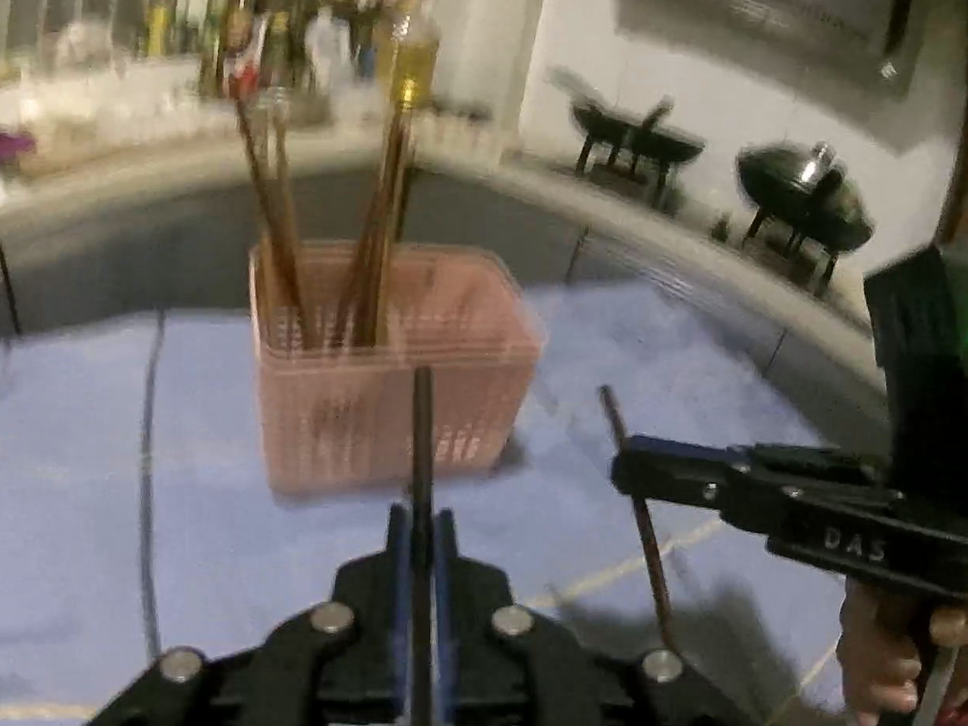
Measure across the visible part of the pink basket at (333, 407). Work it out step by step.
Real size ~ 13.9 cm
Opposite edges: (391, 258), (409, 476)
Size in the image = sqrt((409 - 391)**2 + (476 - 258)**2) = 219 px
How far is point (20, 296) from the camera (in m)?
0.429
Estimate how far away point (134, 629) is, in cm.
19.6
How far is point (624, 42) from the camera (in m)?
0.895
